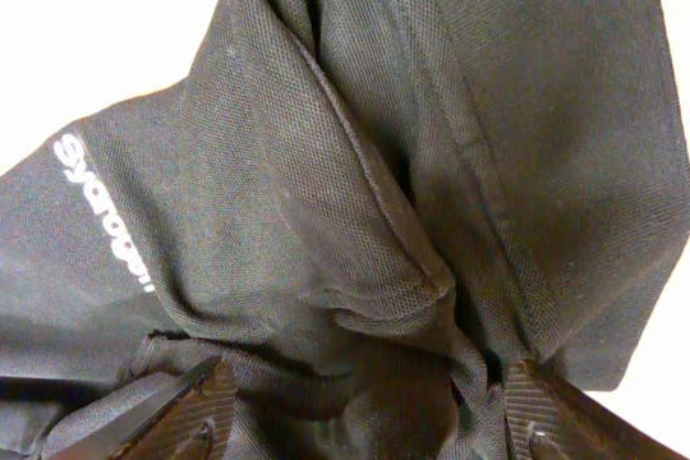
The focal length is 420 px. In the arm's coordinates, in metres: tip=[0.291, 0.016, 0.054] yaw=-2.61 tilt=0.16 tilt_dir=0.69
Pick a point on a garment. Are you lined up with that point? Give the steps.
Garment: at (380, 215)
Spot straight below the gripper: (383, 313)
Gap right in the image: about -0.003 m
Gap up in the image: about 0.027 m
Image right, in the arm's axes = (cos(yaw), sin(yaw)) = (cos(-2.61), sin(-2.61)) = (-0.862, -0.507)
Image up, in the arm's axes = (-sin(yaw), cos(yaw)) = (0.507, -0.862)
Move = gap right * image right + gap up * image up = -0.003 * (-0.862, -0.507) + 0.027 * (0.507, -0.862) = (0.016, -0.022) m
Goal = tip + move = (0.291, 0.016) + (0.016, -0.022) = (0.307, -0.006) m
Distance to move = sqrt(0.016^2 + (-0.022)^2) = 0.027 m
Lined up (within 0.02 m)? 0.027 >= 0.02, so no
